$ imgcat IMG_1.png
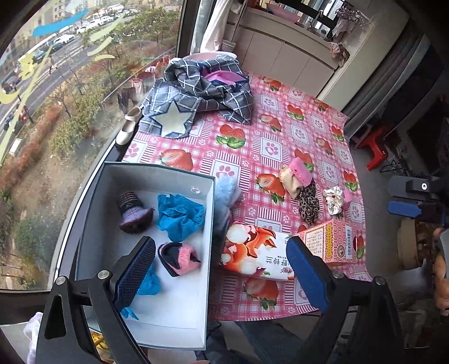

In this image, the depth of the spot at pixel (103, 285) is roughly 61 mm.
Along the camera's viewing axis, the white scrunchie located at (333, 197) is 445 mm out.
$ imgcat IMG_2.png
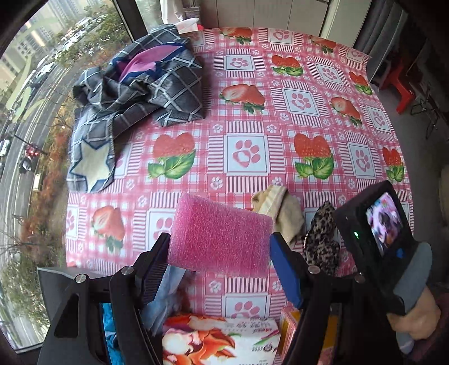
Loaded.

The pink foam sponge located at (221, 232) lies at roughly 105 mm from the camera.
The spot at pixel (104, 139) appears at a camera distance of 259 mm.
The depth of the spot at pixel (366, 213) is 102 mm.
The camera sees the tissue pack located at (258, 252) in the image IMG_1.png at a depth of 287 mm.
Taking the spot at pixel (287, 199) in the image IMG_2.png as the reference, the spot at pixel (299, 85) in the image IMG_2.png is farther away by 87 mm.
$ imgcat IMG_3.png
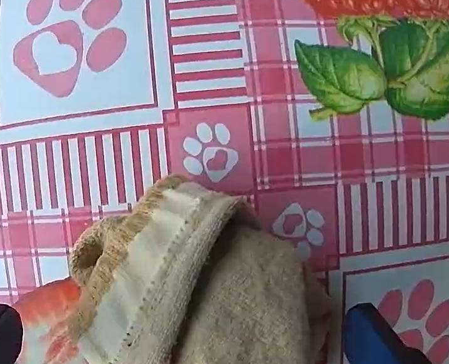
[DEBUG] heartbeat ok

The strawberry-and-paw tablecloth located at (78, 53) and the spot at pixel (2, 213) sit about 66 mm from each other.
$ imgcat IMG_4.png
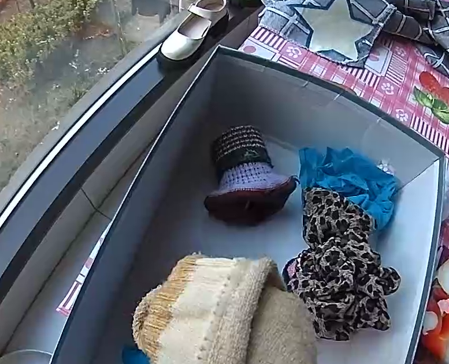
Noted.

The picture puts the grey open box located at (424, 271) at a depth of 214 mm.
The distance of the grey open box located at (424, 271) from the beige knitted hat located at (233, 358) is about 200 mm.
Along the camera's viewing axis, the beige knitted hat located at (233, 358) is 71 mm out.
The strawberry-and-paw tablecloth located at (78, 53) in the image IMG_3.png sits 124 mm from the camera.
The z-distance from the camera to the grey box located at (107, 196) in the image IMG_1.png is 277 mm.
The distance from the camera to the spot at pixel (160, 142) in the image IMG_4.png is 226 mm.
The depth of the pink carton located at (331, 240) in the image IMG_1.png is 241 mm.
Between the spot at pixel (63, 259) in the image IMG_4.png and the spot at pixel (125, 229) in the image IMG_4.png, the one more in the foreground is the spot at pixel (125, 229) in the image IMG_4.png.
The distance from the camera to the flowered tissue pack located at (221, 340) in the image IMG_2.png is 152 mm.
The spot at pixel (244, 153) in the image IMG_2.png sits 270 mm from the camera.
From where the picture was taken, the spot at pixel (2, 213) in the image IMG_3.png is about 125 mm away.
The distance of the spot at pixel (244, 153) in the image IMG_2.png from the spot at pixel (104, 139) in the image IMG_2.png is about 258 mm.
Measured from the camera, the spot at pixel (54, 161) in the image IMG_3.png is 125 mm away.
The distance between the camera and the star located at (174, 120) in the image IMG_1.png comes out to 429 mm.
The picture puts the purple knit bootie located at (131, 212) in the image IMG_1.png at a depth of 278 mm.
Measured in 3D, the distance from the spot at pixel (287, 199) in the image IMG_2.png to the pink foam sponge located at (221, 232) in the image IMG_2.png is 141 mm.
